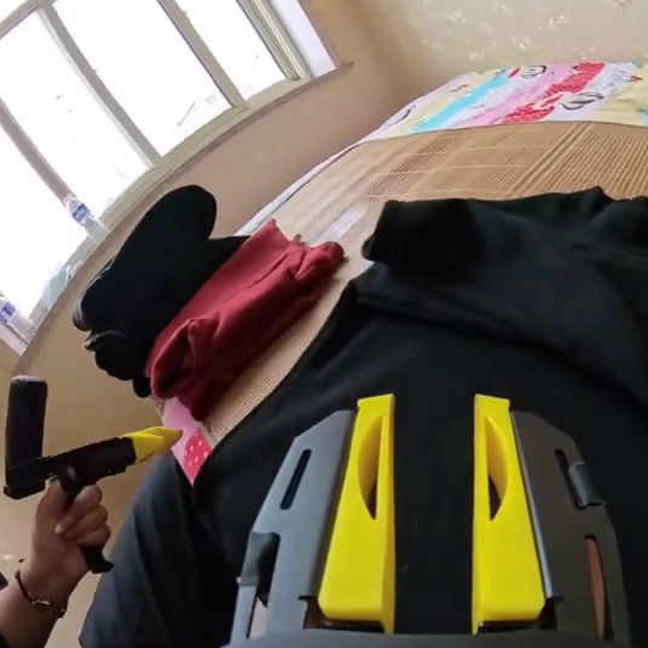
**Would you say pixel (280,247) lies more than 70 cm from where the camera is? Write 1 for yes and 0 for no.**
0

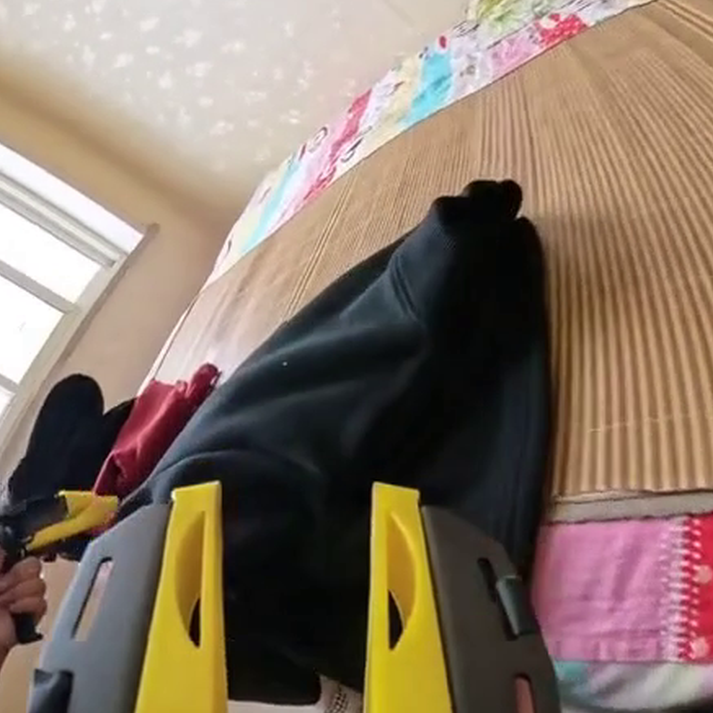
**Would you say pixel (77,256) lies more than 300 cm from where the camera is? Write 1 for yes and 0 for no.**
0

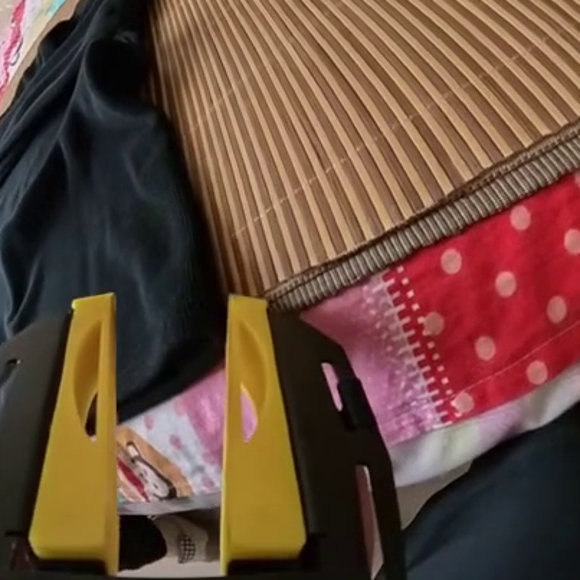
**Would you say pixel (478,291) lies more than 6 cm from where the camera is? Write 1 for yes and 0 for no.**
1

